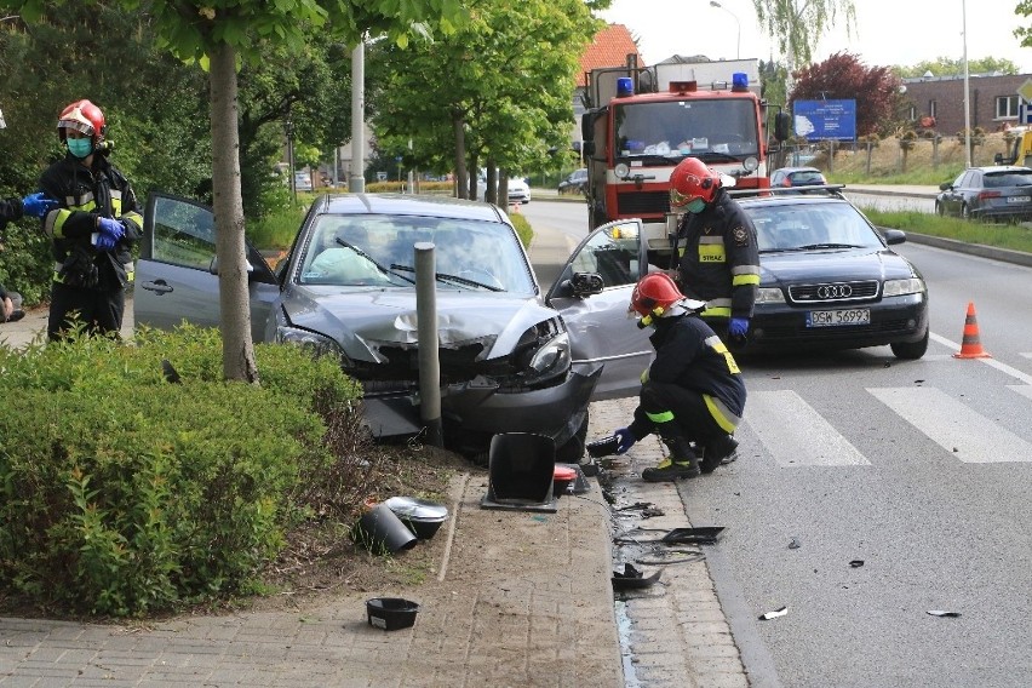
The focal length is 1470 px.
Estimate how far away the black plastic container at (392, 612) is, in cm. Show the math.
Opposite edges: (365, 611), (418, 611)
Physical size ~ 18.9 cm
Size in pixels = 418 - 365 = 53 px
Depth = focal length * physical size / size in pixels = 1470 * 18.9 / 53 = 524.2 cm
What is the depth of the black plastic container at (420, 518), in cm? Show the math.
Opposite edges: (394, 496), (433, 536)
Physical size ~ 24.8 cm
Size in pixels = sqrt((433 - 394)**2 + (536 - 496)**2) = 56 px
Depth = focal length * physical size / size in pixels = 1470 * 24.8 / 56 = 651.0 cm
